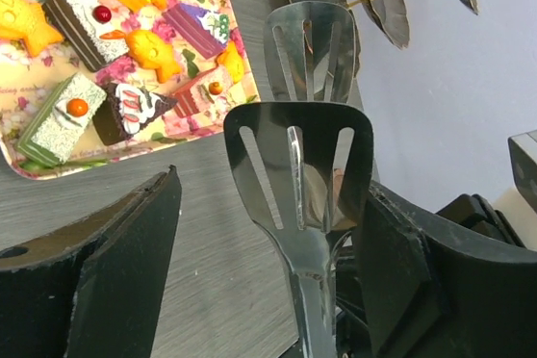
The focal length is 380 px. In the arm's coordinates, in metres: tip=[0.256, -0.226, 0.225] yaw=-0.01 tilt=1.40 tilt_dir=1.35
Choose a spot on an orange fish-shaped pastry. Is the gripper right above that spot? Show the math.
Orange fish-shaped pastry: pixel (4, 12)
Where the gripper would land: (264, 185)
Gap right in the image ≈ -0.069 m
Gap up in the image ≈ 0.145 m
Image right, in the arm's axes = (cos(yaw), sin(yaw)) = (cos(-0.01), sin(-0.01)) = (1.000, -0.010)
Image up, in the arm's axes = (-sin(yaw), cos(yaw)) = (0.010, 1.000)
Move = gap right × image right + gap up × image up = -0.069 × (1.000, -0.010) + 0.145 × (0.010, 1.000) = (-0.068, 0.146) m
New position = tip + move = (0.256, -0.226) + (-0.068, 0.146) = (0.188, -0.080) m
Length of the move = √((-0.068)² + 0.146²) = 0.161 m
Lined up (within 0.02 m)? 0.161 ≥ 0.02, so no
